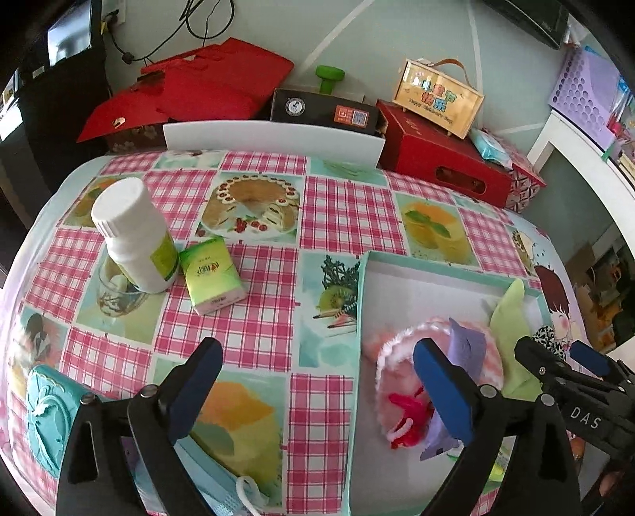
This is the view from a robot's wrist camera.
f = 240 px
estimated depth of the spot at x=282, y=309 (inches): 8.3
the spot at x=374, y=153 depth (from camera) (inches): 14.9
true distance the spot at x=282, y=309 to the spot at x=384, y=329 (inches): 3.7
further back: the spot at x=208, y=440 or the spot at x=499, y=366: spot at x=499, y=366
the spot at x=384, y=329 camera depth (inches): 8.3
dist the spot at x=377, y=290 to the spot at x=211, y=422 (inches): 7.5
